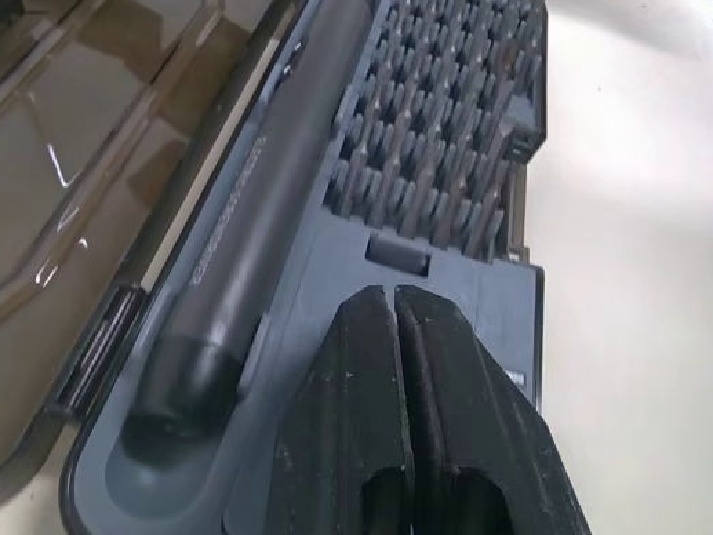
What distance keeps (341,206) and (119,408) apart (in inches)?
2.33

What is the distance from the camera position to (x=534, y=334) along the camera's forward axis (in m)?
0.112

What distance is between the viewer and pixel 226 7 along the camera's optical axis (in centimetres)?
16.8

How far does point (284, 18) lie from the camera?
0.165m

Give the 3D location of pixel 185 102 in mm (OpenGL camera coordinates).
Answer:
(-46, 44, -143)

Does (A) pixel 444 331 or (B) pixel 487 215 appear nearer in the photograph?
(A) pixel 444 331

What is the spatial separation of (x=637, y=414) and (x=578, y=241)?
49 mm

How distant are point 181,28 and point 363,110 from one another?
0.225 feet

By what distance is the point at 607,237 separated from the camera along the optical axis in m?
0.157

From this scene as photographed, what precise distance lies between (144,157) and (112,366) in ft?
0.193

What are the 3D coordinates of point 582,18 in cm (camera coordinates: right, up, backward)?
(9.2, 10.2, -22.2)

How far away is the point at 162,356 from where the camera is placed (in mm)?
87

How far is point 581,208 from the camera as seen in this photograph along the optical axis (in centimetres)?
16.1

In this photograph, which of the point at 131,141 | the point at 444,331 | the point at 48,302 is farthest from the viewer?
the point at 131,141

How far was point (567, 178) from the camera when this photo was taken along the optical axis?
16.7cm

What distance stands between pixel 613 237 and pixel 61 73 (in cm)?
15.9

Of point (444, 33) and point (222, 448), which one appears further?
point (444, 33)

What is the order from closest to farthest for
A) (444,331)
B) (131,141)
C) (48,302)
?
(444,331) < (48,302) < (131,141)

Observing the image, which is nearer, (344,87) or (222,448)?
(222,448)

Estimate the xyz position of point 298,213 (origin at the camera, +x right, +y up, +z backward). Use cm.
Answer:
(-1.2, 1.1, -11.1)

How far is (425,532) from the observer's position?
6.0 cm

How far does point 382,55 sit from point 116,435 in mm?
113

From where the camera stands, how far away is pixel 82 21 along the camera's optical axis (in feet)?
0.502
